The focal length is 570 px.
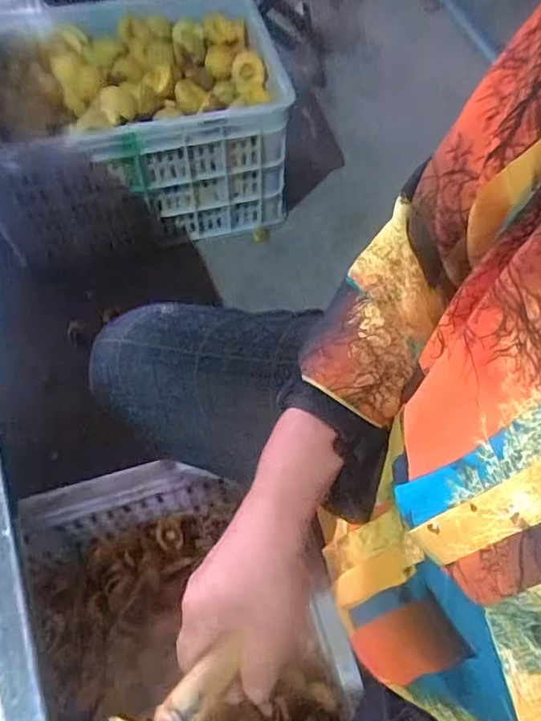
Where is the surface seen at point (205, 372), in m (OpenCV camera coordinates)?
(-0.052, 0.009, 0.462)

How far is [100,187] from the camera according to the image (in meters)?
0.894

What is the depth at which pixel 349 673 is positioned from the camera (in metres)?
0.502

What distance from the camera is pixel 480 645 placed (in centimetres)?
31.3

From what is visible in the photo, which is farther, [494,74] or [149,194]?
[149,194]

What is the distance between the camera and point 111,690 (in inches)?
23.27

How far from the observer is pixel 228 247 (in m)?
1.056

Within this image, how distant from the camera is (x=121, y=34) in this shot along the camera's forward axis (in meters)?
0.908

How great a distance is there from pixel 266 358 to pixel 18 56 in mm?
704

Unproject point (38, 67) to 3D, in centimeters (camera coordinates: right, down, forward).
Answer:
(-34.8, -44.3, 85.1)

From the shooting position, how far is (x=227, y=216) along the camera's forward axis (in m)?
1.023

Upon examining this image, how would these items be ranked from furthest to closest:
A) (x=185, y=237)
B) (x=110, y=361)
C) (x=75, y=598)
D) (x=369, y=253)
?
(x=185, y=237), (x=75, y=598), (x=110, y=361), (x=369, y=253)

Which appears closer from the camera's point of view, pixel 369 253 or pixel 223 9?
pixel 369 253

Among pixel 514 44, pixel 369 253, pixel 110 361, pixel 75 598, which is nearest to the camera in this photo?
pixel 514 44

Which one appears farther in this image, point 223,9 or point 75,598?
point 223,9

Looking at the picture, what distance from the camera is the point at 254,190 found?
993 mm

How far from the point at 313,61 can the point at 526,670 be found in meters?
1.250

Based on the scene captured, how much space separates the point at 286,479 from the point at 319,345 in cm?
9.0

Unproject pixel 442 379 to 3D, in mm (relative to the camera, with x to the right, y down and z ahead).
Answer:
(91, 10, 297)

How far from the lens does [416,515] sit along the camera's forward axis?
0.958 feet

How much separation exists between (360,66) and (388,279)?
3.376 feet

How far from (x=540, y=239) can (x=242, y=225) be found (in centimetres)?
86.7
